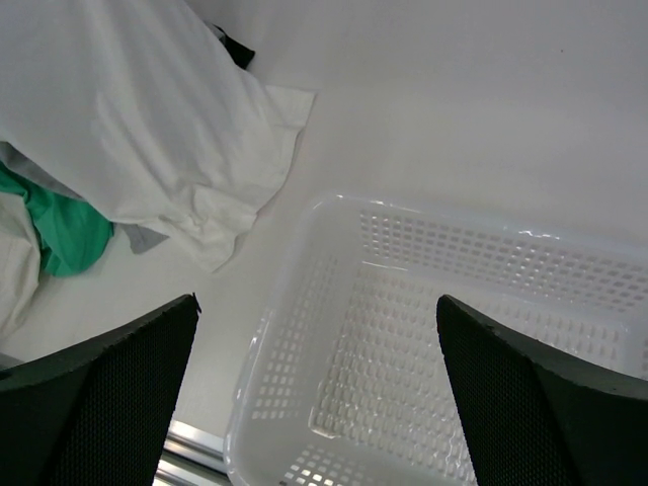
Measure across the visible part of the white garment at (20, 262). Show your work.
True size ≈ 16.7 cm
Opposite edges: (20, 196), (20, 325)
Size in the image = 325 − 196 = 129 px
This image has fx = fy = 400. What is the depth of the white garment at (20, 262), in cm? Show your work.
Distance = focal length × true size / size in the image = 400 × 16.7 / 129 = 51.8 cm
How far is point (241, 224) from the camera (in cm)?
48.8
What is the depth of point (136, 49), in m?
0.446
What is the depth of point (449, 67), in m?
0.491
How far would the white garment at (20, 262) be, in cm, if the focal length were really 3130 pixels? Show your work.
Distance = focal length × true size / size in the image = 3130 × 16.7 / 129 = 405.2 cm
